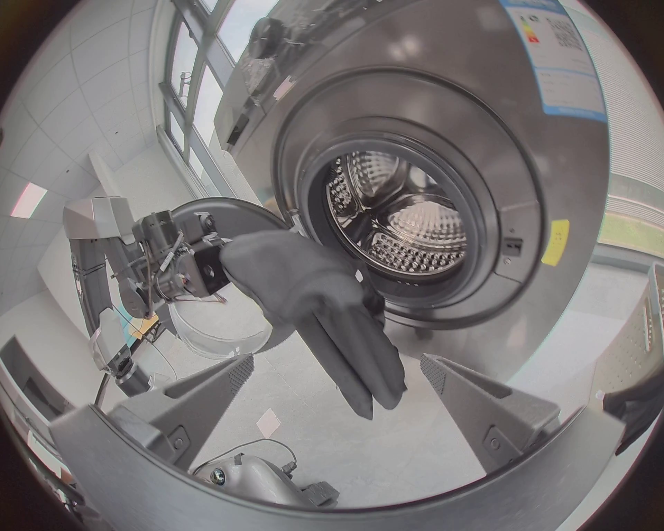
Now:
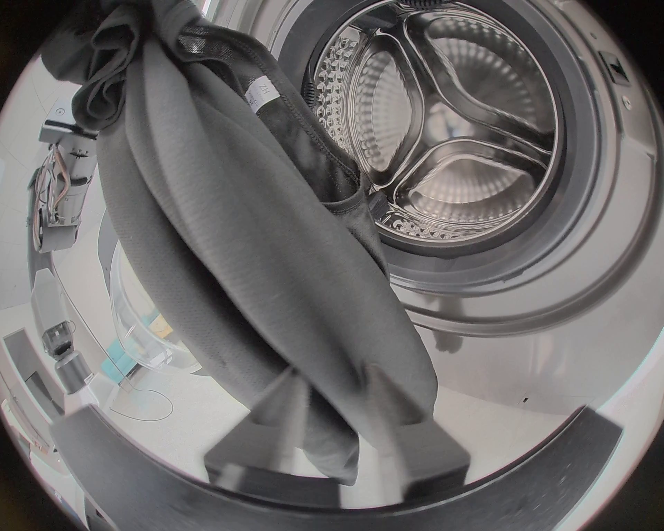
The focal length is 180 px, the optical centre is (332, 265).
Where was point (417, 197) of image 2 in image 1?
[394, 219]
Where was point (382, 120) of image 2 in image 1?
[375, 162]
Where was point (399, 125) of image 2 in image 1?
[387, 170]
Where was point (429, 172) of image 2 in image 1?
[406, 206]
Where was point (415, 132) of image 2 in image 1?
[399, 179]
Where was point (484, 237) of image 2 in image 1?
[425, 276]
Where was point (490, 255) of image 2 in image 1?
[422, 292]
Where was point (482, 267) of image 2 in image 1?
[416, 298]
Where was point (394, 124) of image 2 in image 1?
[384, 168]
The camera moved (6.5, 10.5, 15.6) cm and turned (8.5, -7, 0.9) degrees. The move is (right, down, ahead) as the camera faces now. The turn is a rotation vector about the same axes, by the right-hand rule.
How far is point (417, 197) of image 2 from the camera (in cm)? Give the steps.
Match in image 1: (394, 219)
Lens distortion: too large to triangulate
Depth ≈ 41.4 cm
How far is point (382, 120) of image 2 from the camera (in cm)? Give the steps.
Match in image 1: (375, 162)
Lens distortion: too large to triangulate
Depth ≈ 33.8 cm
